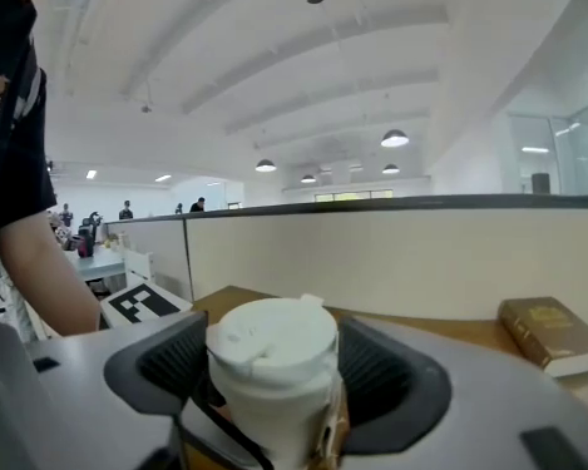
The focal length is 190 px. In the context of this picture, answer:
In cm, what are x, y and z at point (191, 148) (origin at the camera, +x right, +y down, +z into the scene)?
(-279.3, -236.7, 440.3)

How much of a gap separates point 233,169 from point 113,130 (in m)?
3.481

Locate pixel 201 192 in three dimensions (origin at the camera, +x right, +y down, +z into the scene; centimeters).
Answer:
(-301.3, -137.7, 560.0)

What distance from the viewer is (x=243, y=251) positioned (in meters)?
0.634

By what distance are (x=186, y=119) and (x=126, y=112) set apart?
151.2cm

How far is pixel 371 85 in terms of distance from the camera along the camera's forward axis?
3020mm

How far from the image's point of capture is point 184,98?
3.013m

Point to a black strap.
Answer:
(228, 429)

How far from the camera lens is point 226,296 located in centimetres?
59.7

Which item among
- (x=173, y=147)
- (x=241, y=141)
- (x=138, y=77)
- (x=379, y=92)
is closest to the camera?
(x=138, y=77)

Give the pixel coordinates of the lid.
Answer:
(272, 350)

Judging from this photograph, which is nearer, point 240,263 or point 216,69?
point 240,263

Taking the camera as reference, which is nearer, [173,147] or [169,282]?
[169,282]

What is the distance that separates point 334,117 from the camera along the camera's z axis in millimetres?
4170

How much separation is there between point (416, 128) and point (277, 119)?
12.101ft

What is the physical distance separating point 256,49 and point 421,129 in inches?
176.46

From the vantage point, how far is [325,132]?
181.69 inches

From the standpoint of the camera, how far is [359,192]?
5799mm

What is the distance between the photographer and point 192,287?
0.812m
